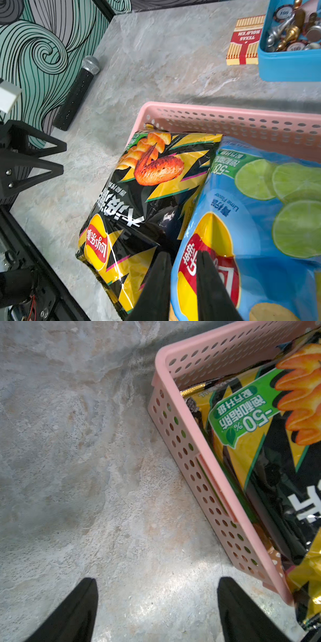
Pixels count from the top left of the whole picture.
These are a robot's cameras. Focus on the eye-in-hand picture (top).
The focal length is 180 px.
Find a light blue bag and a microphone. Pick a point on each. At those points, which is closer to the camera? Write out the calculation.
Light blue bag: at (279, 222), depth ≈ 13.4 cm
Microphone: at (77, 94), depth ≈ 54.9 cm
Compare the depths: 13.4 < 54.9
Closer: light blue bag
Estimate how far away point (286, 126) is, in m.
0.235
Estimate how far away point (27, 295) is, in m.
0.389
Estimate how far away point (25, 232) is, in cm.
49.4
